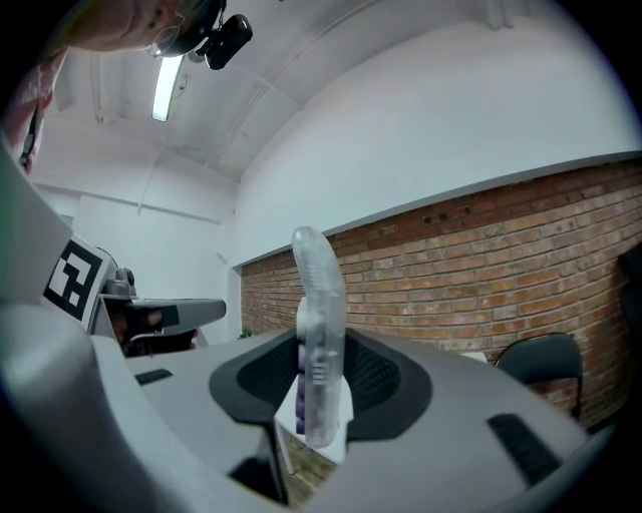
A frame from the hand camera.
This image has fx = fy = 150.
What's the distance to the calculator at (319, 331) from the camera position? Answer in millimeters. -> The calculator at (319, 331) appears at a camera distance of 91 mm.
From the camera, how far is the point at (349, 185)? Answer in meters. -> The distance between the lens and the point at (349, 185) is 0.794 m.
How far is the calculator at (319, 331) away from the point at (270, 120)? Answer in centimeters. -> The distance from the calculator at (319, 331) to the point at (270, 120) is 234.0 cm.
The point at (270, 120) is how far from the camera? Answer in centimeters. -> From where the picture was taken, the point at (270, 120) is about 150.5 cm away.
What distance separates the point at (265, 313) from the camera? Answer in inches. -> The point at (265, 313) has a depth from the camera of 58.8 in.
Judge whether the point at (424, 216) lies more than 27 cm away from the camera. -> yes
